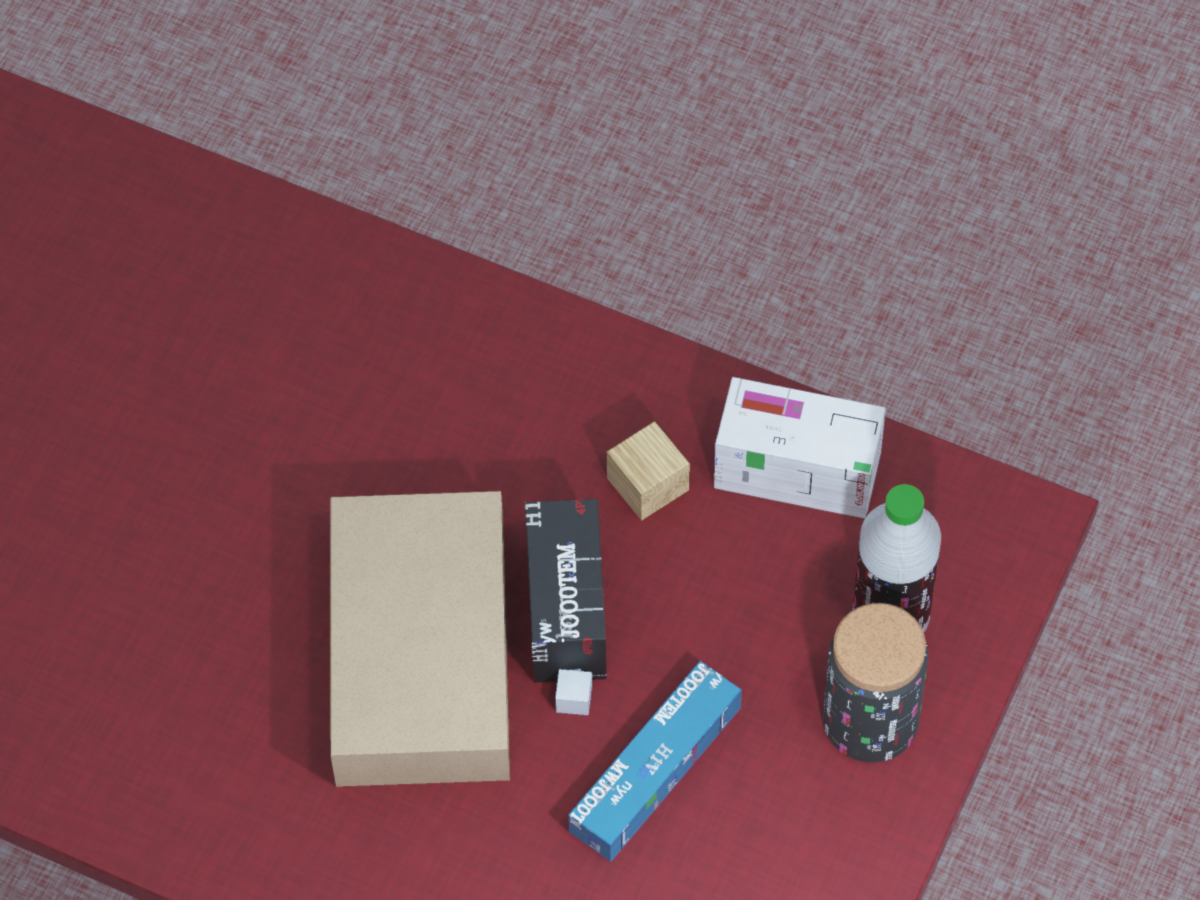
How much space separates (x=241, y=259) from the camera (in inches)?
134.56

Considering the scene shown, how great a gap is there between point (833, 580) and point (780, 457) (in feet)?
0.38

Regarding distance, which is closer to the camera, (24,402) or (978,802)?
(24,402)

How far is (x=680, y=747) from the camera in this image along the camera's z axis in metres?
3.15

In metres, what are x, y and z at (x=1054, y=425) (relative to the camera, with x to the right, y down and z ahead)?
(0.508, -0.027, 4.363)

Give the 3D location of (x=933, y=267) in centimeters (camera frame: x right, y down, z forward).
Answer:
(38.2, -20.9, 446.3)

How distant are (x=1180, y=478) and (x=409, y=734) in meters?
1.45

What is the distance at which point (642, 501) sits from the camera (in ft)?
10.70

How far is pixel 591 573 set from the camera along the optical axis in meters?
3.18

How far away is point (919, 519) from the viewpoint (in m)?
3.09

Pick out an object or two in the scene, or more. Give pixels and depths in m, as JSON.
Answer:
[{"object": "block", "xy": [648, 470], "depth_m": 3.257}]

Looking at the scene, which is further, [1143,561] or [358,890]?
[1143,561]

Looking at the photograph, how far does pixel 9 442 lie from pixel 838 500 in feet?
2.33

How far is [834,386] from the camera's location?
4.39 m

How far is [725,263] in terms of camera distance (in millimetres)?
4469

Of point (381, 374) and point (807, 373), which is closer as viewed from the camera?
point (381, 374)

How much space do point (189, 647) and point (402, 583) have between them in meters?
0.19

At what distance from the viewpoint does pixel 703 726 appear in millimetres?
3158
